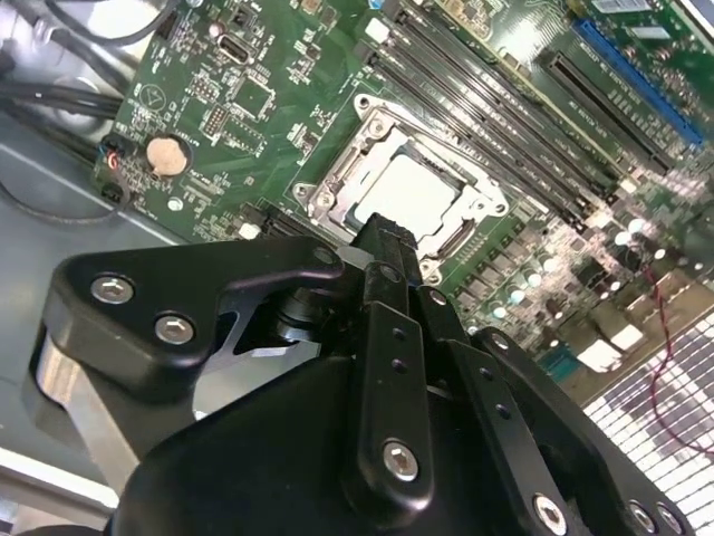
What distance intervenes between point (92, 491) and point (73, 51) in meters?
0.21

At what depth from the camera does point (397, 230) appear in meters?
0.17

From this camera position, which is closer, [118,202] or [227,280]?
[227,280]

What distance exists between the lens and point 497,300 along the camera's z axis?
0.28 meters

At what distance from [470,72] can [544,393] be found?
0.16 metres

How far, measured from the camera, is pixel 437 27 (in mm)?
200

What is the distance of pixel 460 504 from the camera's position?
69mm

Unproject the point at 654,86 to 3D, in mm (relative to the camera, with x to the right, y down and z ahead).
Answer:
(139, -83, 204)

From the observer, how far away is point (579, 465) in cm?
9.3

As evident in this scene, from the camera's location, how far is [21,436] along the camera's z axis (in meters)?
0.13

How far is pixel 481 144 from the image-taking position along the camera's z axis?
0.745ft

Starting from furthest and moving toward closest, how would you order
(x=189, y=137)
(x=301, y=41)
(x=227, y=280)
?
(x=189, y=137) > (x=301, y=41) > (x=227, y=280)

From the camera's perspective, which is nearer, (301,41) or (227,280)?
(227,280)

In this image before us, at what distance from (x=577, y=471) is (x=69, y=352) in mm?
100

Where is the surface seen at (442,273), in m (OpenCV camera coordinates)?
(0.052, 0.005, 0.267)

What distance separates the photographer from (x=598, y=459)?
0.09 meters

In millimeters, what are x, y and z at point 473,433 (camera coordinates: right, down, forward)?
(22, 31, 81)

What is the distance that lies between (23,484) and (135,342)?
0.10 meters

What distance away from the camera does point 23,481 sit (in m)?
0.12

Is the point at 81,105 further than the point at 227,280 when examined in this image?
Yes

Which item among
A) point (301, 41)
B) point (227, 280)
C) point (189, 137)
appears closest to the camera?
point (227, 280)
